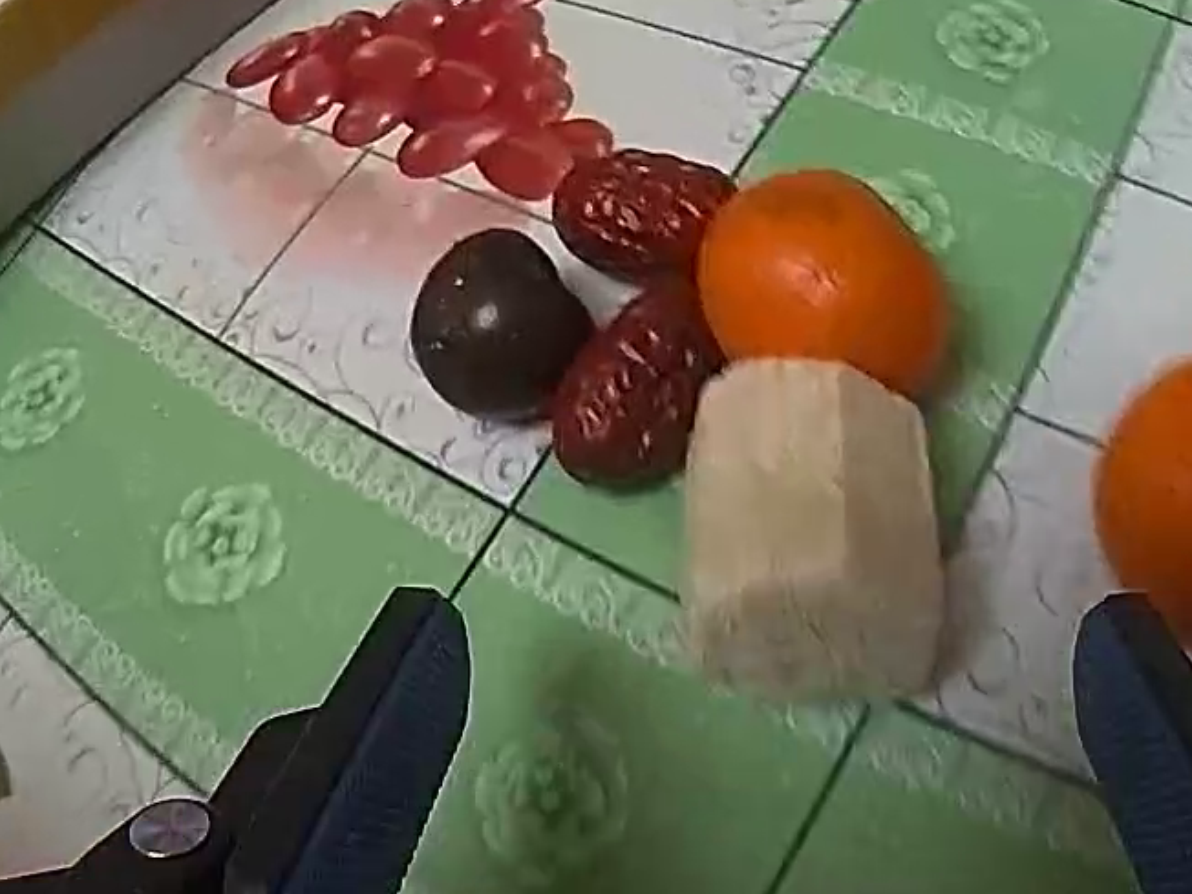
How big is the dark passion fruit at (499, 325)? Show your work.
True size ≈ 2.7 cm
Edges: (452, 409), (544, 247)
Size in the image = √((544 - 452)² + (409 - 247)²) = 186 px
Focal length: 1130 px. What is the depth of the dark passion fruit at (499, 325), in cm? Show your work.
Depth = focal length · true size / size in the image = 1130 · 2.7 / 186 = 16.4 cm
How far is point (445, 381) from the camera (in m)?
0.157
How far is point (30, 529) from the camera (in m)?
0.160
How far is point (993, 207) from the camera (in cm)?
18.1
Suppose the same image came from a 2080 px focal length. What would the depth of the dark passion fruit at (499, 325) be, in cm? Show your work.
Depth = focal length · true size / size in the image = 2080 · 2.7 / 186 = 30.2 cm
